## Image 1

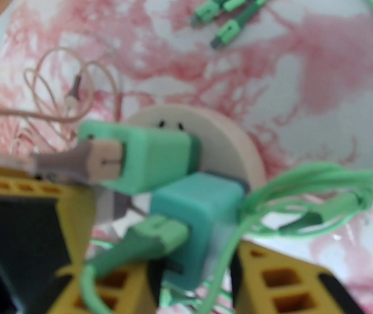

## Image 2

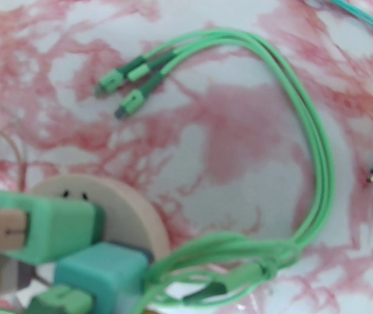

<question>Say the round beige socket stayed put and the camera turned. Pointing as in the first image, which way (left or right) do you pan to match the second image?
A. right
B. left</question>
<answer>A. right</answer>
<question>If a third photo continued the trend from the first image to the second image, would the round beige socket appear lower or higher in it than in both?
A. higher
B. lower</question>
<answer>B. lower</answer>
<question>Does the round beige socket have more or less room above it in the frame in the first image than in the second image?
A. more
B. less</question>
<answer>B. less</answer>
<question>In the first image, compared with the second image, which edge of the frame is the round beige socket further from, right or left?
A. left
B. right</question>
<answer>A. left</answer>
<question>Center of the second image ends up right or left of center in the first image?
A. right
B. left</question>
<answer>A. right</answer>
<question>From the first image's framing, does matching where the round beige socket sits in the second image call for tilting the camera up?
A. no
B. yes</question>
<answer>B. yes</answer>
